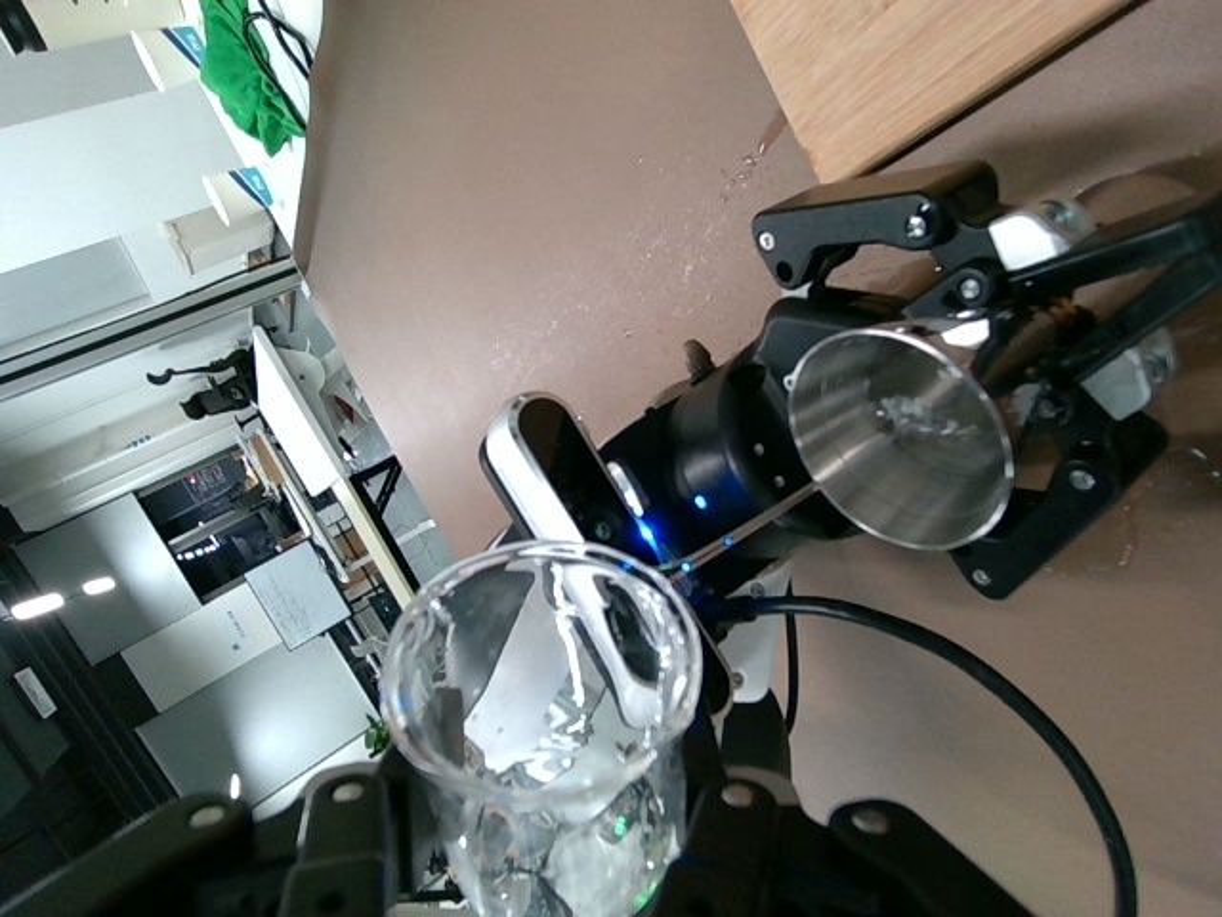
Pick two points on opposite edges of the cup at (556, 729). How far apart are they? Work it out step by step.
Actual size ≈ 5.1 cm
Edges: (390, 729), (684, 729)
Apparent size = 684 - 390 = 294 px
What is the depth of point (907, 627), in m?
0.24
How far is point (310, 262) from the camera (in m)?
1.08
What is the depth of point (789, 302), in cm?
21.8
